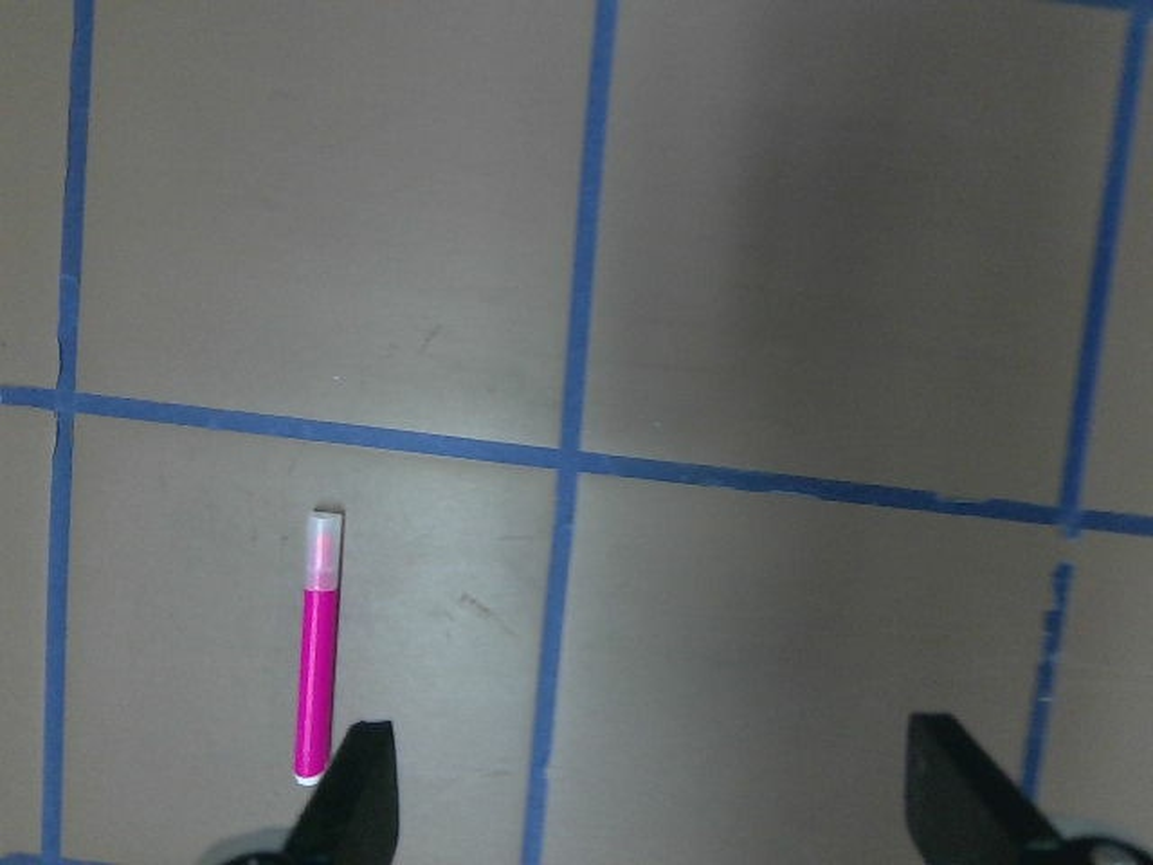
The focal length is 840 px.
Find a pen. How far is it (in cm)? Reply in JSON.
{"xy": [317, 647], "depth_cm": 40.1}
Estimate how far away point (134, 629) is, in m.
0.410
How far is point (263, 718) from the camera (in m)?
0.414
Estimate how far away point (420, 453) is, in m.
0.400
